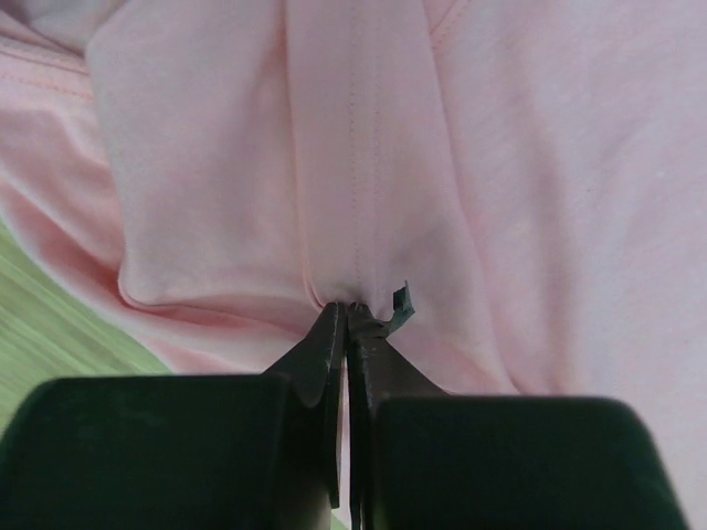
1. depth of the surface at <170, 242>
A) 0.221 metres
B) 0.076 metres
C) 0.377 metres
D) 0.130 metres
D
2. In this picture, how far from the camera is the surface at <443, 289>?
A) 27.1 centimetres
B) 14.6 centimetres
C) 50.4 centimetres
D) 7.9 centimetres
B
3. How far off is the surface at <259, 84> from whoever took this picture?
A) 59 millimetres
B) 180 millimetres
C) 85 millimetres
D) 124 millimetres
D
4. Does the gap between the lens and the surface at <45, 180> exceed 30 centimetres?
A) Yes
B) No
B
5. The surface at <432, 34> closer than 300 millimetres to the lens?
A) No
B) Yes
B
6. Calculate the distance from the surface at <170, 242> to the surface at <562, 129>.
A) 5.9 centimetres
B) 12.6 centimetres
B
